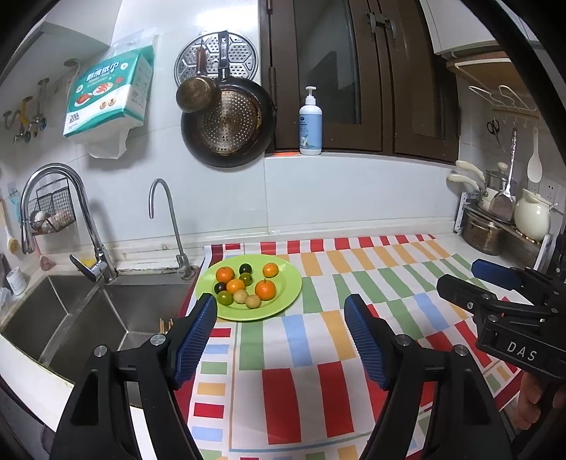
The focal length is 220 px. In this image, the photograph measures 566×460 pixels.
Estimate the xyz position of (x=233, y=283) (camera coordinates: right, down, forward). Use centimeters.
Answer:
(-9.4, 8.6, 41.9)

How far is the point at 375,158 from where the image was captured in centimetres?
54.3

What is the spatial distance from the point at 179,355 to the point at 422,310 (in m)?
0.435

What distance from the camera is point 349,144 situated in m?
0.584

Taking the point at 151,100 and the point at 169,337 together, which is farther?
the point at 151,100

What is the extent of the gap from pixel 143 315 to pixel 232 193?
445 millimetres

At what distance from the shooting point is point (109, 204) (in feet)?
1.656

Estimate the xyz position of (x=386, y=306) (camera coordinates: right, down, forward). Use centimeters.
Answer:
(20.6, 13.0, 37.6)

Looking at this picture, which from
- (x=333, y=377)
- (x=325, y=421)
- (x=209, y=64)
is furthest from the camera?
(x=209, y=64)

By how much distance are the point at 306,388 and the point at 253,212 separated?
44.3 centimetres

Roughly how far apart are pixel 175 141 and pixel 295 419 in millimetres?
612

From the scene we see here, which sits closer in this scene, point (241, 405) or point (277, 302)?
point (241, 405)

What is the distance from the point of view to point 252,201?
0.562 metres

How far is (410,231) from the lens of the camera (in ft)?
2.089

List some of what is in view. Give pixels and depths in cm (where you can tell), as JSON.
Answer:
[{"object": "sink", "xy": [88, 318]}, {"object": "green plate", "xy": [283, 301], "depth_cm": 39.3}, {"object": "striped cloth", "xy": [318, 335], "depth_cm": 33.1}, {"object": "fruits", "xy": [235, 286], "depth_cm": 41.4}]

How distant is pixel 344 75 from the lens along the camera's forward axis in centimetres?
49.6

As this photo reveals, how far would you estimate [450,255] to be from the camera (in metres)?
0.514

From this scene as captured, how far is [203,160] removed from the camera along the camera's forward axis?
48.6 centimetres
